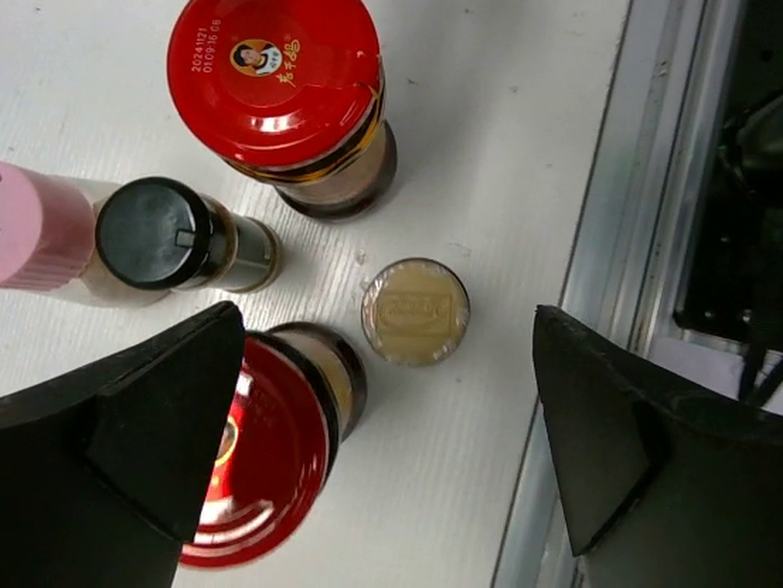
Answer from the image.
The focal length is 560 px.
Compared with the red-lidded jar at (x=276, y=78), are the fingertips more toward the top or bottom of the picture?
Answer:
bottom
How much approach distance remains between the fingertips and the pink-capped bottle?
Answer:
approximately 0.049 meters
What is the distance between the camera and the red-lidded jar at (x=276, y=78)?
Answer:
approximately 0.166 meters
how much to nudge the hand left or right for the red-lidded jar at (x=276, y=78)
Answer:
0.034 meters to the left
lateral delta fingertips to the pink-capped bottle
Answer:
0.128 meters to the left
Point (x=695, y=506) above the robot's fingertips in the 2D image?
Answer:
no
